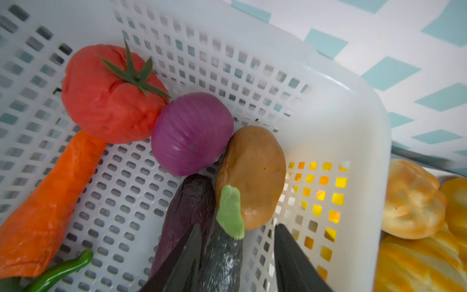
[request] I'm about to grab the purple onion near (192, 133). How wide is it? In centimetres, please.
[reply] It measures about 6.8 cm.
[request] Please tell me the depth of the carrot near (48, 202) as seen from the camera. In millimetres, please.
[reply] Estimated at 131 mm.
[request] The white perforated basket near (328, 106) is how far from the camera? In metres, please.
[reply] The depth is 0.122 m.
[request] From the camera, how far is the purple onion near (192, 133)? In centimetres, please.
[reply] It's 12.1 cm away.
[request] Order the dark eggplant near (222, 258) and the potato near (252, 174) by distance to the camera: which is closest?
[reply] The dark eggplant, by the look of it.
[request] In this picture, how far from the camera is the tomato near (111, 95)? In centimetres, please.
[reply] Roughly 11.3 cm.
